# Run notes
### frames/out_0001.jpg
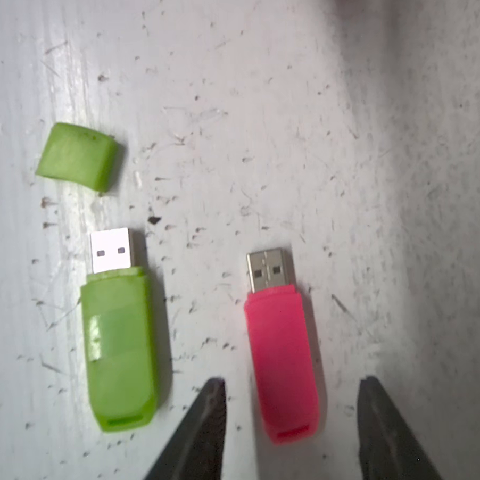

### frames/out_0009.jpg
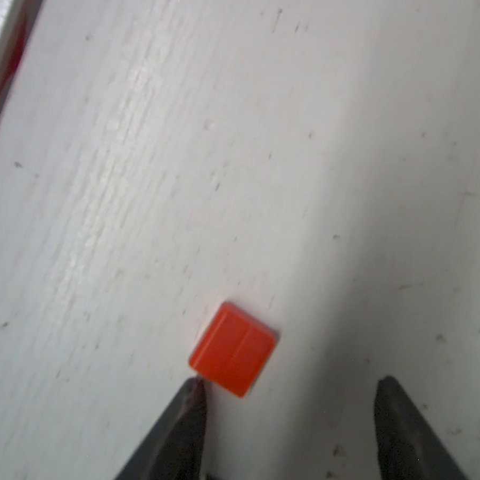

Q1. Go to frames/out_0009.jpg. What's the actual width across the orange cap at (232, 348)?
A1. 18 mm

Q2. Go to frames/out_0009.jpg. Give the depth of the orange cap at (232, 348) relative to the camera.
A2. 92 mm

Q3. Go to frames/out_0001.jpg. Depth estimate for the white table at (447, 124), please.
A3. 135 mm

